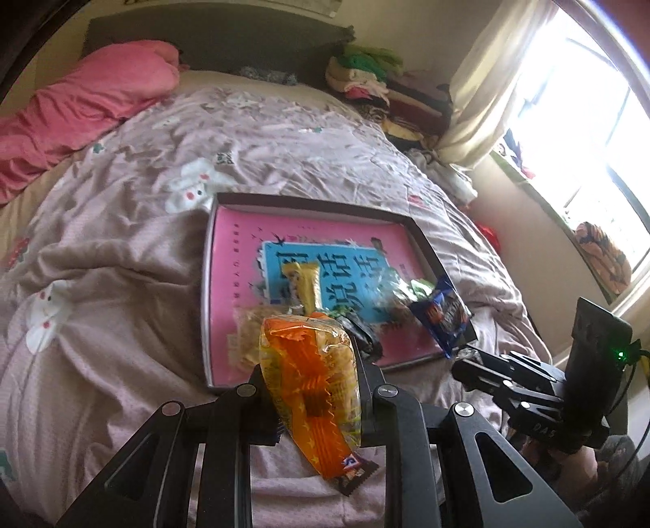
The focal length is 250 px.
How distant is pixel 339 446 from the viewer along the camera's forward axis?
65mm

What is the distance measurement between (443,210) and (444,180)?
95.7 centimetres

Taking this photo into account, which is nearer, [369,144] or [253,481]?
[253,481]

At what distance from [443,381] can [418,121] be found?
1865 mm

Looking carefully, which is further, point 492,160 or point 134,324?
point 492,160

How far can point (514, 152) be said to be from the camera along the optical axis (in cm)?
142.5

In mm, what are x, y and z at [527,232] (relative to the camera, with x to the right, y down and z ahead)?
(1367, -302, 1212)

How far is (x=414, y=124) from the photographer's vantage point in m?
1.497

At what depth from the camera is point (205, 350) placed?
167 mm

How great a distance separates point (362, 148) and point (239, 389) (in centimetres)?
75.5

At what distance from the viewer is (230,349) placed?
0.199m

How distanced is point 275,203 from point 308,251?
0.078m

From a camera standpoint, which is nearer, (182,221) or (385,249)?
(182,221)

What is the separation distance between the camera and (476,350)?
183 mm

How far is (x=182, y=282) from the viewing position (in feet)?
0.661

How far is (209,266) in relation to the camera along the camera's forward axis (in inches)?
9.16

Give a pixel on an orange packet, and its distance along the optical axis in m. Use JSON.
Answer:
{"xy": [313, 377], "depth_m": 0.072}

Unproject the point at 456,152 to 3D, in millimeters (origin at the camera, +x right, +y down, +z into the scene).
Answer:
(934, -863, 1373)
